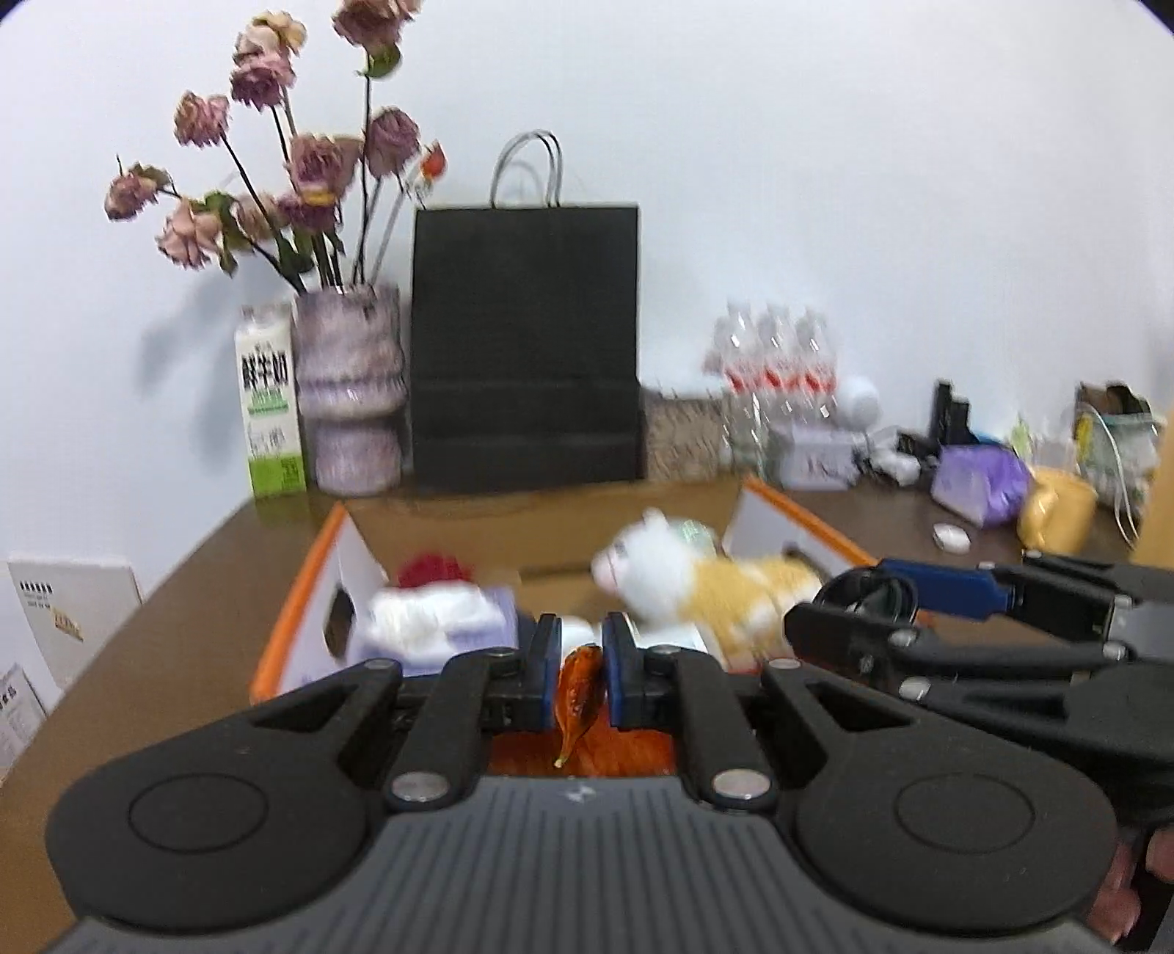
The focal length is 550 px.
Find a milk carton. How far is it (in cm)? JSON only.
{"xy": [271, 402], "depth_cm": 57.7}
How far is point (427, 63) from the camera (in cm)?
54.4
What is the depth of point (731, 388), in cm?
65.9
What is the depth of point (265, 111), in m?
0.528
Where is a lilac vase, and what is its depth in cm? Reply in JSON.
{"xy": [353, 387], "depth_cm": 56.5}
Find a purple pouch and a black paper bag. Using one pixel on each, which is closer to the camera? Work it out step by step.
Purple pouch: at (978, 474), depth ≈ 53.2 cm
Black paper bag: at (525, 344), depth ≈ 58.8 cm
Compare the depths: 53.2 < 58.8
Closer: purple pouch
